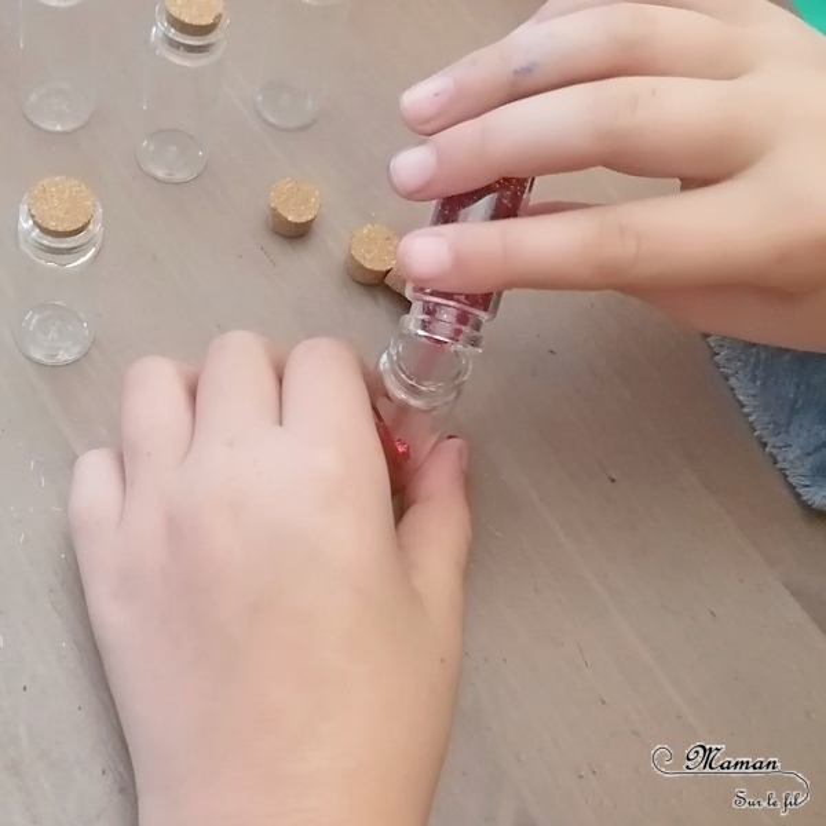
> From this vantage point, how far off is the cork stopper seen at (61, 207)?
34.4 cm
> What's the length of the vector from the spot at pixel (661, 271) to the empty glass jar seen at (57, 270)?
14.7 cm
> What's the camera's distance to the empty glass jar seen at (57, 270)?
36.4 cm
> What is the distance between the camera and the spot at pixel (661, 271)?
34.2 cm
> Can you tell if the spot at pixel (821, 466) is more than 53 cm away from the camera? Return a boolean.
False
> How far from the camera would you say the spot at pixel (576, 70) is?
35.3 cm
